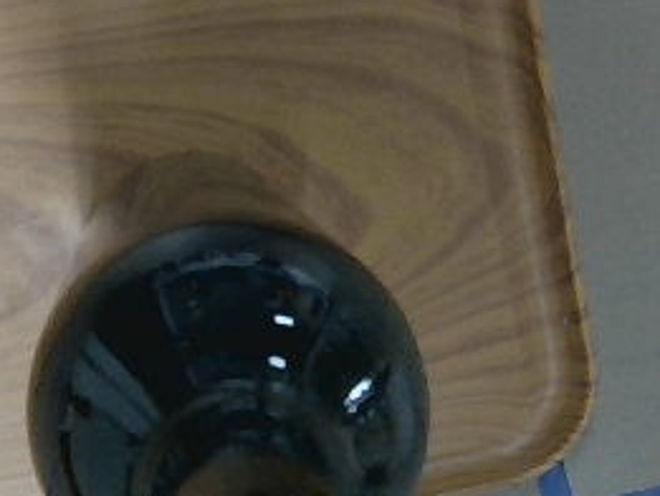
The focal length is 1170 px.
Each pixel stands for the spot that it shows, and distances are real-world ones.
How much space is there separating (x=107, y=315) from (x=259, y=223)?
3.3 centimetres

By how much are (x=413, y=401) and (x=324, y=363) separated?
0.021 m

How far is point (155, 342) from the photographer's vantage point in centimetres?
18.9

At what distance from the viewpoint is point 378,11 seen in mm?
353

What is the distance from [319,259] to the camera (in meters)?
0.203

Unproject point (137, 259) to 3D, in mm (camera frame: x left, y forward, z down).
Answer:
(33, 201, 2)

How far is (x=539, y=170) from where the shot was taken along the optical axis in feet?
1.207

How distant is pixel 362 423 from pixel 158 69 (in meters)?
0.183

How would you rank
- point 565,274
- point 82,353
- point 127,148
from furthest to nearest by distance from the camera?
point 565,274, point 127,148, point 82,353

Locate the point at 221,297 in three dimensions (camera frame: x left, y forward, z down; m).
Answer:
(0.018, 0.193, 0.008)

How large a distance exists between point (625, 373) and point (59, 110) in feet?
0.644

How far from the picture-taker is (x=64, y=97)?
0.344m

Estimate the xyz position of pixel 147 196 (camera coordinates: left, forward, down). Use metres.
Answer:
(0.050, 0.316, -0.014)

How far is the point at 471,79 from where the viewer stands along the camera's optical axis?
1.182 feet

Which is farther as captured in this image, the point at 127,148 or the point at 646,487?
the point at 646,487

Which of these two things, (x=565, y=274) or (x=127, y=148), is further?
(x=565, y=274)

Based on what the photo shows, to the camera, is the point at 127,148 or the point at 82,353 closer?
the point at 82,353

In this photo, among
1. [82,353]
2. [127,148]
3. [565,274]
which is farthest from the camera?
[565,274]

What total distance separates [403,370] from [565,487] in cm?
20.4

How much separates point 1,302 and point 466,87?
0.510 feet

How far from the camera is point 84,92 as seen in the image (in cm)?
34.4

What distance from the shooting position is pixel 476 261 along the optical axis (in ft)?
1.214

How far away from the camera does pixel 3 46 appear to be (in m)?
0.338
